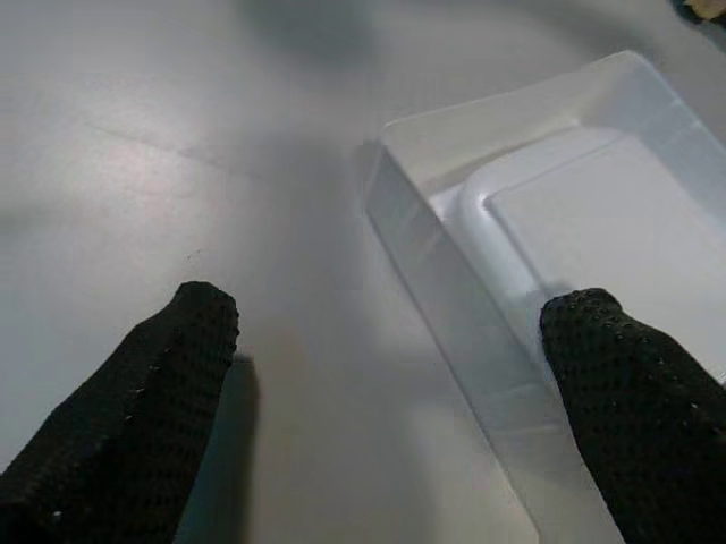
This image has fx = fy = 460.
Can you tell how far point <621, 339> is from the camera?
7.4 cm

Depth estimate for point <246, 416>, please.
10.5 cm

Tell me the distance from the camera to point <602, 244>.
12.5 cm

At what distance from the camera does point <47, 164> appear?
11.9 cm

